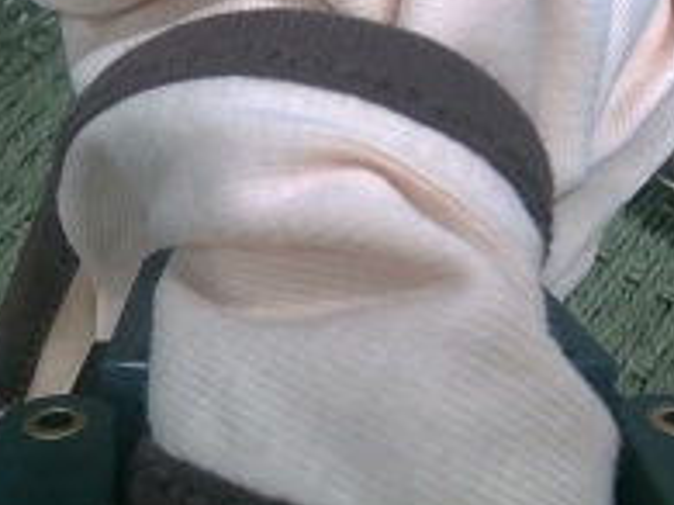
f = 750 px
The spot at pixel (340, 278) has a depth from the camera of 3 in.
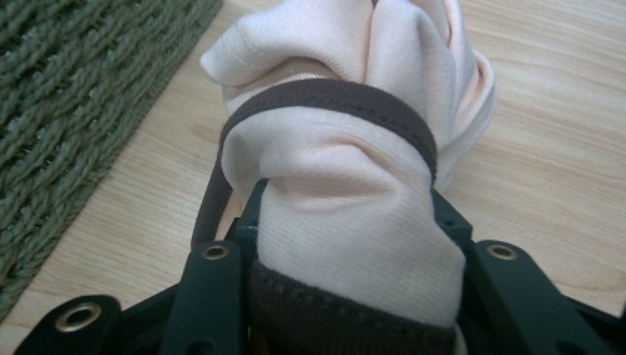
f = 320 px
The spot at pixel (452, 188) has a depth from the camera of 6 in.
